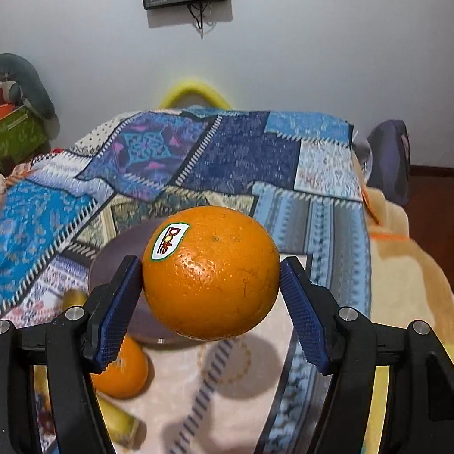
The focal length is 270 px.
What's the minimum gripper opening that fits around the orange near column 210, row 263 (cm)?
roughly 5.7 cm
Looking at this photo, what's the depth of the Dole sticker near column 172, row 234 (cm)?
The depth is 10.9 cm.
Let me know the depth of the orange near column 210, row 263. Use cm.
9.8 cm or so.
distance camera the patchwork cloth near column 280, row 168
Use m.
Somewhere near 0.467 m.
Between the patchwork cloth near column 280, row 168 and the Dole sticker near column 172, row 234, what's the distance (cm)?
They're about 39.2 cm apart.
